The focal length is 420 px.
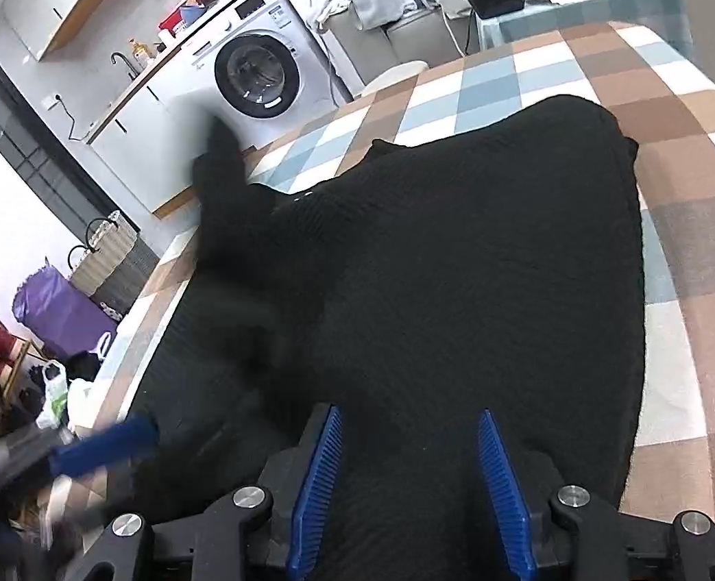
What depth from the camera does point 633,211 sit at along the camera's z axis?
0.177 meters

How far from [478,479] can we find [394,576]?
51 millimetres

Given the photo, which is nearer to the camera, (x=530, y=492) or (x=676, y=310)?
(x=530, y=492)

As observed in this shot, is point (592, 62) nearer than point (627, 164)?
No

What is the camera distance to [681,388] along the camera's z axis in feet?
0.398

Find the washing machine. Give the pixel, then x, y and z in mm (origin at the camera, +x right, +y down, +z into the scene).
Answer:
[252, 74], at (-630, -1239, 2147)

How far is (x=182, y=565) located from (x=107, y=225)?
182.4 centimetres

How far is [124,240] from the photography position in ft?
5.150

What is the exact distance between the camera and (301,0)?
1.742 meters

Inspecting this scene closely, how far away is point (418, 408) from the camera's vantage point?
179mm

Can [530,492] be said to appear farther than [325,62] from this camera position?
No

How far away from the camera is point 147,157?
2.753 metres

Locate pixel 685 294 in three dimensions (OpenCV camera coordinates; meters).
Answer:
(0.141, 0.000, 0.143)

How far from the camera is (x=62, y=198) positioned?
8.159 ft

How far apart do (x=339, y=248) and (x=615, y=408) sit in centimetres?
19.2

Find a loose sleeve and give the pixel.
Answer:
(226, 183)

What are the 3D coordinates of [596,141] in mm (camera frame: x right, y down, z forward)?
(141, -93, 214)

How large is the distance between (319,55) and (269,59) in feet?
1.002

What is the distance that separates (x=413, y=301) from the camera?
21.7cm
